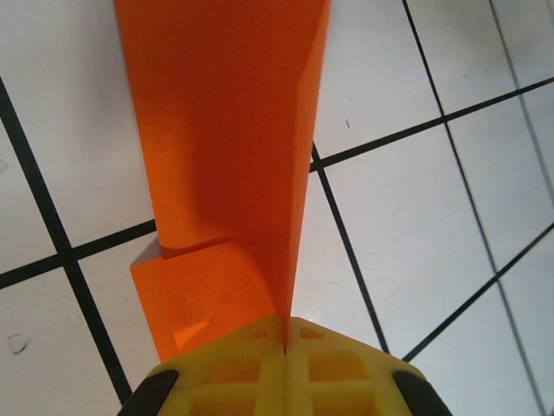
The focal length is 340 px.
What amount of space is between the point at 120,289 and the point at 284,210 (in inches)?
2.51

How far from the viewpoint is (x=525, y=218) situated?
0.756ft

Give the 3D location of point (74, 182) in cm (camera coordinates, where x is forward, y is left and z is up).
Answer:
(10.3, 6.1, 0.8)

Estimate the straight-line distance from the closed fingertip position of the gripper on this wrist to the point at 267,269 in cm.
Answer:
3.7

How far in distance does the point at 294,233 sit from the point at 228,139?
1.77 inches

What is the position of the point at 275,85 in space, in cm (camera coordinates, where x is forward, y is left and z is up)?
(13.6, 0.0, 4.9)

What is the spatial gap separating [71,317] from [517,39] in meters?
0.331

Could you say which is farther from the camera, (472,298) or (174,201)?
(472,298)

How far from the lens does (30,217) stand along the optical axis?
0.317 ft

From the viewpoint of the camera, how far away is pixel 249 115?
0.130 meters

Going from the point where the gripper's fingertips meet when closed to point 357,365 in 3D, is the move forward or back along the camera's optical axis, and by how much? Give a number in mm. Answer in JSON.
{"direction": "back", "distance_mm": 25}

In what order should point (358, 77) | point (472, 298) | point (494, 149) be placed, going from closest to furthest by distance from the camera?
point (358, 77) < point (472, 298) < point (494, 149)

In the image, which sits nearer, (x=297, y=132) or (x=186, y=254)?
(x=186, y=254)

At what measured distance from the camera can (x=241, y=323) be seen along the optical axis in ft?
0.401

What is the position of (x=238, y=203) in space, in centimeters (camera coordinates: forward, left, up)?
(12.6, 1.4, 0.2)

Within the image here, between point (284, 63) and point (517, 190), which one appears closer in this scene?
point (284, 63)

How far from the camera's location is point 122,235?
0.354 ft

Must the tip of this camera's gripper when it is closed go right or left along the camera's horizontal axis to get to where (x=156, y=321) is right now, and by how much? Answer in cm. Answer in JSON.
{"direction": "left", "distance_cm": 4.0}

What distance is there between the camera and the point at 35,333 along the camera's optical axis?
0.094 m

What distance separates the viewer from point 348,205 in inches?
6.10

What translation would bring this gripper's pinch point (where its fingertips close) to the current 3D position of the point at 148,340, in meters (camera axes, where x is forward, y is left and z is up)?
(0.014, 0.042, -0.007)

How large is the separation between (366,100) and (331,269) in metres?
0.086

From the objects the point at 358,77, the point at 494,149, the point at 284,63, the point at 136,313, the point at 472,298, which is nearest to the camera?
the point at 136,313

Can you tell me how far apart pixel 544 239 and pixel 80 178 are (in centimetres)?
28.5

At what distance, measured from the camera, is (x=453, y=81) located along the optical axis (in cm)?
20.8

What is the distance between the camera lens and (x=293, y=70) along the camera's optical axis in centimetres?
14.2

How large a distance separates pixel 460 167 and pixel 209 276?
16.3cm
